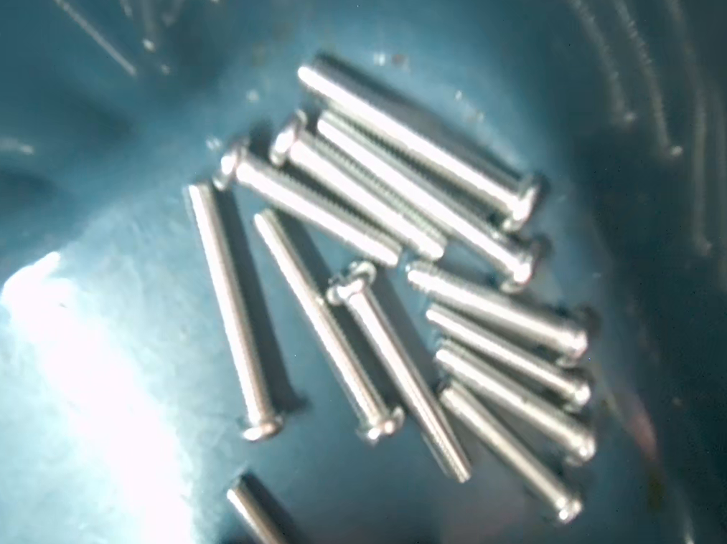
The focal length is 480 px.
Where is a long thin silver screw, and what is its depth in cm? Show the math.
Pixel: (264, 418)
Edges: (207, 184), (265, 438)
Size in the image = sqrt((265 - 207)^2 + (438 - 184)^2) = 261 px
Real size ≈ 4.4 cm
Distance from the camera = focal length * real size / size in the image = 480 * 4.4 / 261 = 8.1 cm
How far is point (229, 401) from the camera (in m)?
0.091
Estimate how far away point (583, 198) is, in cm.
8.3
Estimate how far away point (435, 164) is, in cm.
8.3
